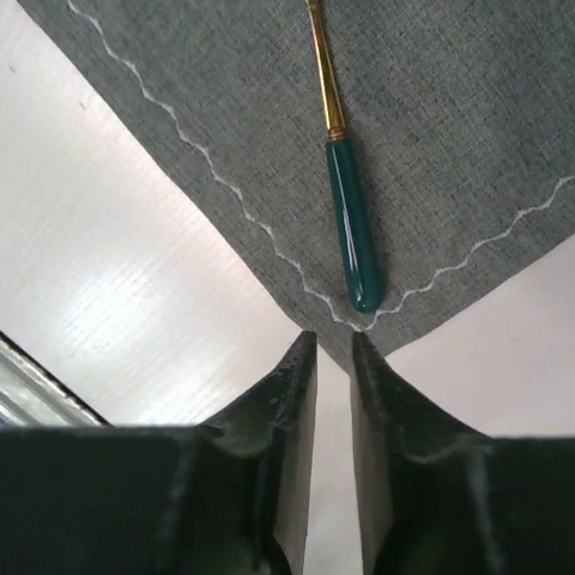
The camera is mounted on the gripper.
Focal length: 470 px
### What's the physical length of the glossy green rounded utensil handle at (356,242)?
about 8.3 cm

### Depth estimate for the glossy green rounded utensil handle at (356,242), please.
about 21.5 cm

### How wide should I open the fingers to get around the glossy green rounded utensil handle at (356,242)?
about 1.5 cm

